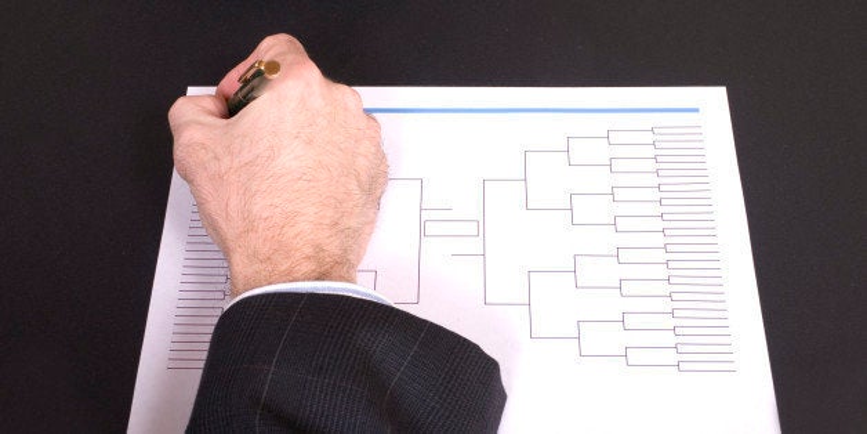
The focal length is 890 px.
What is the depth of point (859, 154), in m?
0.495
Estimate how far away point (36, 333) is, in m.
0.470
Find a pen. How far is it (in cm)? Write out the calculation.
Pixel: (253, 85)
Edge pixels: (229, 116), (274, 61)
Apparent size = sqrt((274 - 229)^2 + (116 - 61)^2) = 71 px
Actual size ≈ 3.5 cm
Distance = focal length * actual size / apparent size = 890 * 3.5 / 71 = 43.9 cm
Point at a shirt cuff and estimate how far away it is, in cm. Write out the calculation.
Pixel: (315, 290)
Edge pixels: (232, 299), (391, 303)
Apparent size = sqrt((391 - 232)^2 + (303 - 299)^2) = 159 px
Actual size ≈ 7.1 cm
Distance = focal length * actual size / apparent size = 890 * 7.1 / 159 = 39.7 cm
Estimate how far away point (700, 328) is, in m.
0.452
